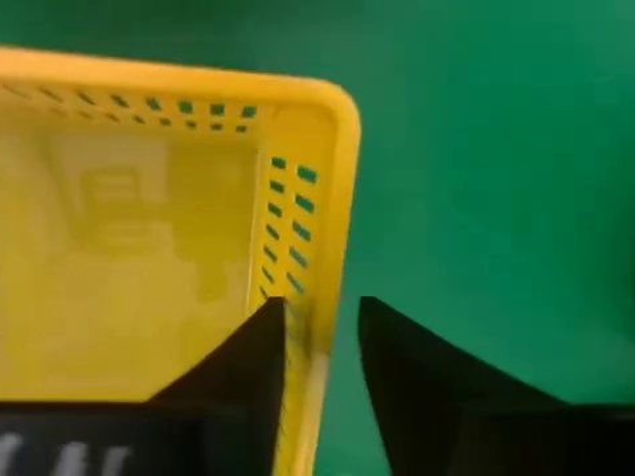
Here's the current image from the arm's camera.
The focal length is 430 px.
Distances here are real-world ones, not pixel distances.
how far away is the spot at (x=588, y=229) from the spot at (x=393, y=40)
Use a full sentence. In the real scene, the spot at (x=393, y=40) and the spot at (x=588, y=229) are separated by 10.7 centimeters, point to point.
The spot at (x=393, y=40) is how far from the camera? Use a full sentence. From the look of it, the spot at (x=393, y=40) is 13.7 centimeters from the camera.
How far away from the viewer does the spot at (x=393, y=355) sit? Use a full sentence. From the viewpoint of this photo, the spot at (x=393, y=355) is 8.1 centimeters away.
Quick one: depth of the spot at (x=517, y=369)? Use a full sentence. The spot at (x=517, y=369) is at a depth of 18.7 centimeters.
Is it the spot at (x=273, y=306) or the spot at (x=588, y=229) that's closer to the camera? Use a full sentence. The nearer to the camera, of the spot at (x=273, y=306) and the spot at (x=588, y=229), is the spot at (x=273, y=306).
